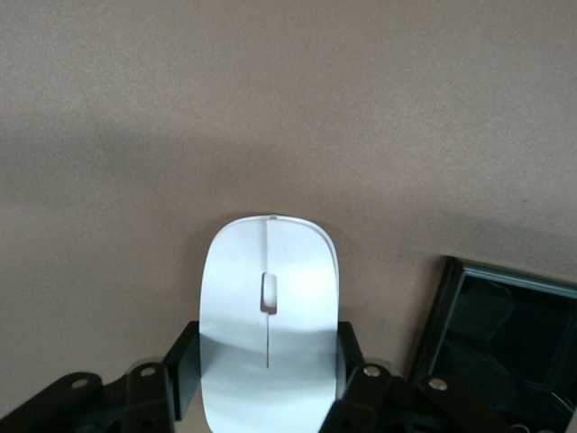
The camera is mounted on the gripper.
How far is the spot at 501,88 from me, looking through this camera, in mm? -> About 143 millimetres
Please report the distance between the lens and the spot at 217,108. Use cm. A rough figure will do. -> About 15 centimetres
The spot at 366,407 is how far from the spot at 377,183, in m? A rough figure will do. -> About 0.09 metres
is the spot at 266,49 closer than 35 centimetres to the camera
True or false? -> True
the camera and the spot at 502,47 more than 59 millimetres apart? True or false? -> True
